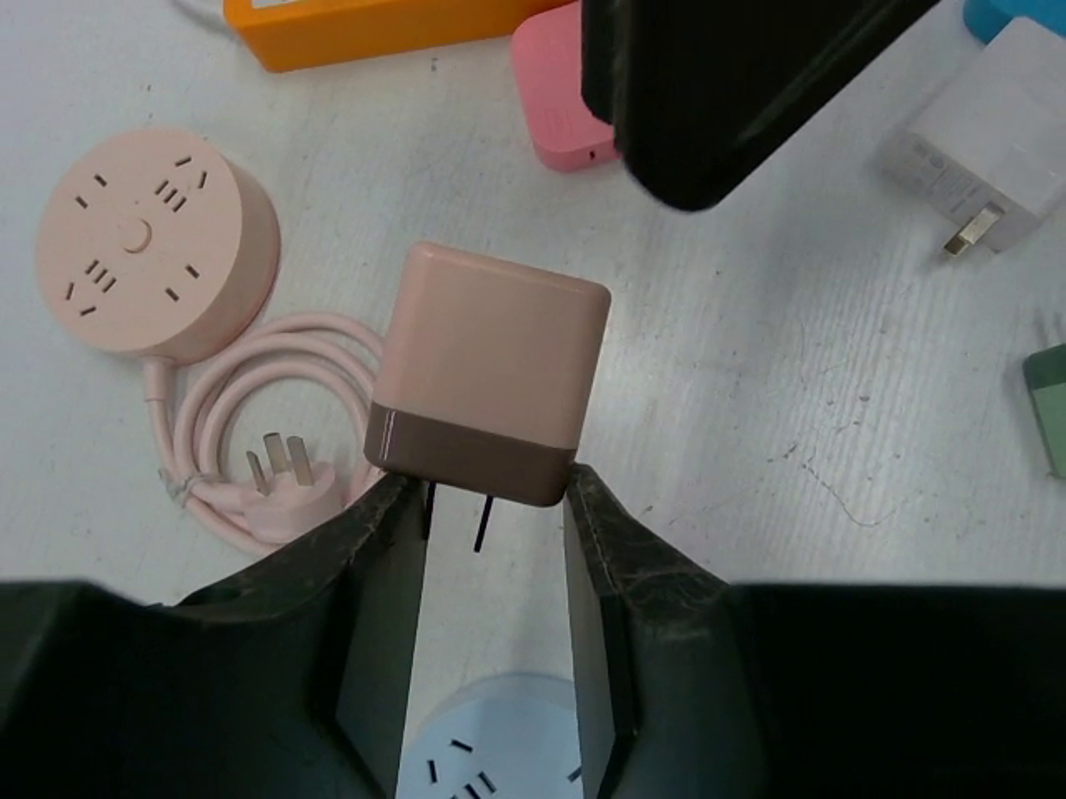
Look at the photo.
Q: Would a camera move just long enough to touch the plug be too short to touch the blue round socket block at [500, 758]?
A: yes
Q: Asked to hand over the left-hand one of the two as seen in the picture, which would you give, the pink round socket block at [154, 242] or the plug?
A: the pink round socket block
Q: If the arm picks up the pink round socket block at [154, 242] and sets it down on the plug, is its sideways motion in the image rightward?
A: yes
